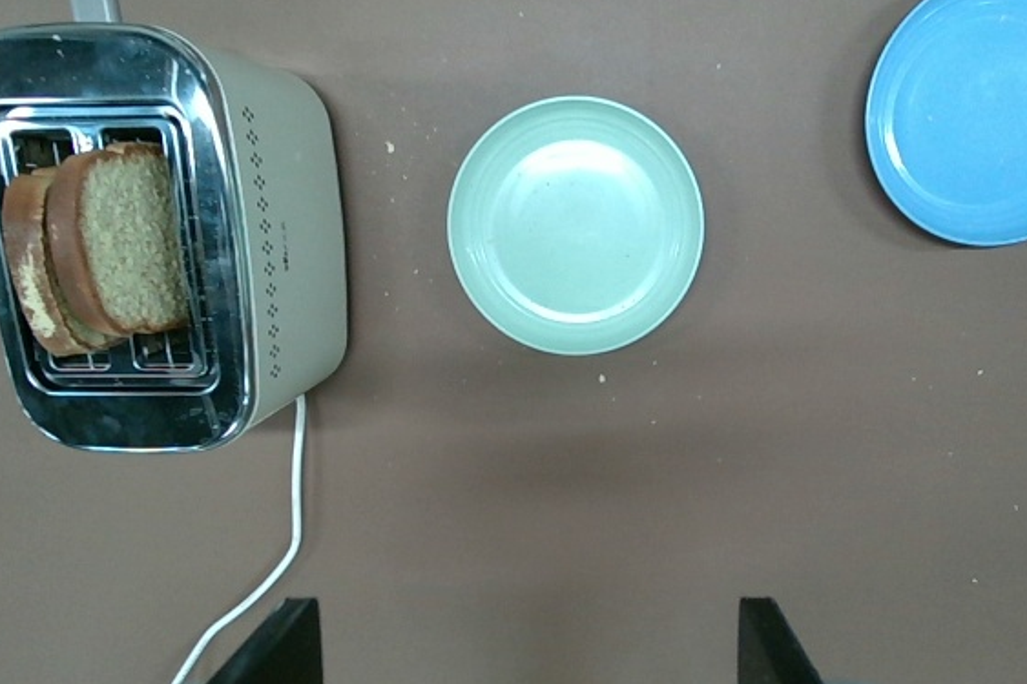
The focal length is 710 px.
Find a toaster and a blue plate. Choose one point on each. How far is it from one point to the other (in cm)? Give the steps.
Toaster: at (239, 128), depth ≈ 40.1 cm
Blue plate: at (1006, 86), depth ≈ 52.5 cm
Gap in the image plane ≈ 51.9 cm
Depth gap = 52.5 - 40.1 = 12.4 cm
Total distance = √(gap in the image plane² + depth gap²) = √(51.9² + 12.4²) = 53.4 cm
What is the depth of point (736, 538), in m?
0.625
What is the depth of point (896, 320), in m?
0.576
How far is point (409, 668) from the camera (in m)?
0.670
